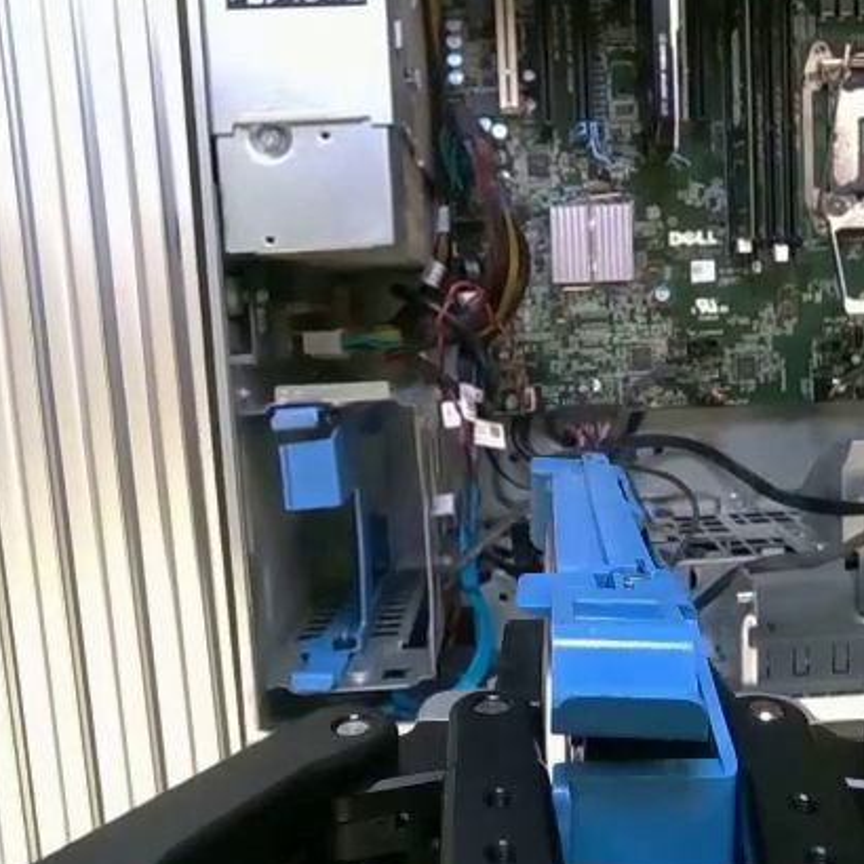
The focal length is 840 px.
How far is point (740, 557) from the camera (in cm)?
39.3
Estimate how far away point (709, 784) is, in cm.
9.7
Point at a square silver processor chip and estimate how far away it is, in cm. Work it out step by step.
Position in the image: (591, 230)
Endpoints: (550, 244), (633, 241)
Apparent span = sqrt((633 - 550)**2 + (244 - 241)**2) = 83 px
Actual span ~ 4.5 cm
Distance from the camera = focal length * actual span / apparent span = 840 * 4.5 / 83 = 45.5 cm
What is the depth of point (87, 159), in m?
0.48
